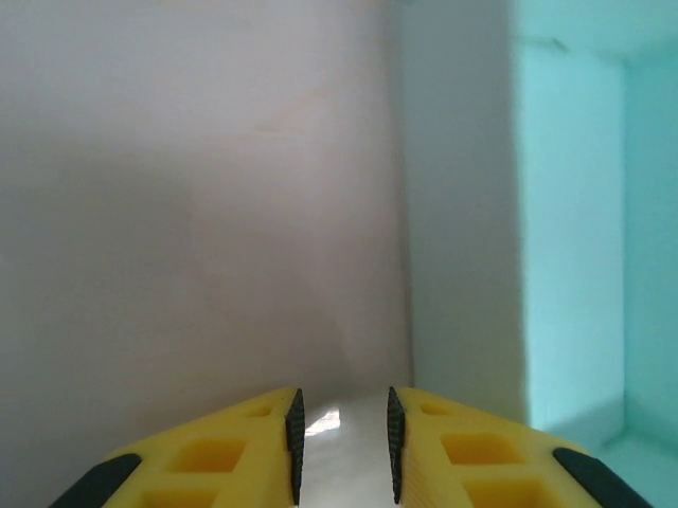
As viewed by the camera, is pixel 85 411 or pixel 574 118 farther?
pixel 574 118

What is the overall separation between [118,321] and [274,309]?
31 millimetres

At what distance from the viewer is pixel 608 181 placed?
0.510ft

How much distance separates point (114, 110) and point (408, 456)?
8.2cm

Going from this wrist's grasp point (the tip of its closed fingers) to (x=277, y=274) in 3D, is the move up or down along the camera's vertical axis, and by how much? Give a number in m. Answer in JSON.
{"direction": "up", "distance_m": 0.030}

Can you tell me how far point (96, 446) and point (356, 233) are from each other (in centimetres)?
6.8

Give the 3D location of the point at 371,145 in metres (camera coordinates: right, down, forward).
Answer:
(0.008, -0.026, 0.101)

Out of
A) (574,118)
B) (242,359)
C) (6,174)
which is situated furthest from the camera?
(574,118)

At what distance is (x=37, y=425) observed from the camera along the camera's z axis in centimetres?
7.2

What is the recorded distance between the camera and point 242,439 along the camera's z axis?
0.228 feet

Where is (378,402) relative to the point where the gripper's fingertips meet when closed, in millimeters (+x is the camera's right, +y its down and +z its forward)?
(9, 4, 13)

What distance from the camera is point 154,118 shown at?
0.256 ft

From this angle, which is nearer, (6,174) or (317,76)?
(6,174)

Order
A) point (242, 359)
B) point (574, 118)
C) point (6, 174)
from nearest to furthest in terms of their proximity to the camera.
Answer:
point (6, 174) → point (242, 359) → point (574, 118)

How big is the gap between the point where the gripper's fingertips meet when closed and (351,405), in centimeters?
1.0

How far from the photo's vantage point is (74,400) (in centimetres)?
7.5

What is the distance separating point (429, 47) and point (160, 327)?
0.085 metres

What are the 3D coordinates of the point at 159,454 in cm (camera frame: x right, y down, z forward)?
(-2.8, 3.1, 6.4)

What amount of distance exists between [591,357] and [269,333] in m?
0.126

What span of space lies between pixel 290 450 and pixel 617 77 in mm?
159

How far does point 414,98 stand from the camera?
102 millimetres

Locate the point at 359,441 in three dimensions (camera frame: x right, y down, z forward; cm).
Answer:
(0.5, 4.7, 10.5)

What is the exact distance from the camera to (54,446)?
2.89 inches

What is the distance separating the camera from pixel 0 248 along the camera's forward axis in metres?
0.068

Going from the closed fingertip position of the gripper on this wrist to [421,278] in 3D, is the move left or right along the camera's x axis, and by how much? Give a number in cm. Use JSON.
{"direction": "right", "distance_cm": 1.9}

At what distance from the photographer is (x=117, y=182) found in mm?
76

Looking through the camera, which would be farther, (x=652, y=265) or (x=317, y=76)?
(x=652, y=265)
